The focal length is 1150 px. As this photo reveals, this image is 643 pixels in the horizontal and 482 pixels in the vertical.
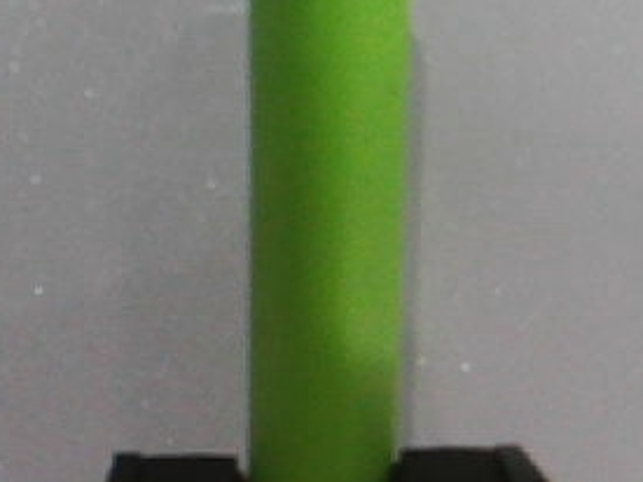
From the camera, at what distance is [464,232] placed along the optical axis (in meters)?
0.120

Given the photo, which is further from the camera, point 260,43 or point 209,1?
point 209,1

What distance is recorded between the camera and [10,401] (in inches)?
4.92

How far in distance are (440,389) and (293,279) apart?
0.031 metres

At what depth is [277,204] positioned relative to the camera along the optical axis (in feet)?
0.323

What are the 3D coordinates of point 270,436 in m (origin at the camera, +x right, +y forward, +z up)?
(-0.005, 0.103, -0.018)

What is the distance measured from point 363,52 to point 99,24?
1.41 inches

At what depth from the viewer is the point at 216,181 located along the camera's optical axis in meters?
0.120

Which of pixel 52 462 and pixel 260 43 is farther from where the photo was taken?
pixel 52 462

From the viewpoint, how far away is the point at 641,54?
0.117 metres

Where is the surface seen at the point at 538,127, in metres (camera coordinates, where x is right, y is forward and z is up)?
(0.022, 0.118, 0.012)

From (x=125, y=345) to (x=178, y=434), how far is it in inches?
0.45

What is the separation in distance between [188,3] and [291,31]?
0.086 ft

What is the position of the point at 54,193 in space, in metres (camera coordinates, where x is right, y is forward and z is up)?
(-0.028, 0.121, 0.005)

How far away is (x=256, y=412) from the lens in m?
0.105

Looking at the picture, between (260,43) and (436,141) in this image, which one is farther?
(436,141)

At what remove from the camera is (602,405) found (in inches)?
4.84

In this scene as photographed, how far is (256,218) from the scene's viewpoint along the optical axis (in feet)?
0.330

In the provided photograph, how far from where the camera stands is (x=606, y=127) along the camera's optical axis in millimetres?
118

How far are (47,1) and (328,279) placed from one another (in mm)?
45

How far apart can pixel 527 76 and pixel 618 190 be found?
0.050 ft
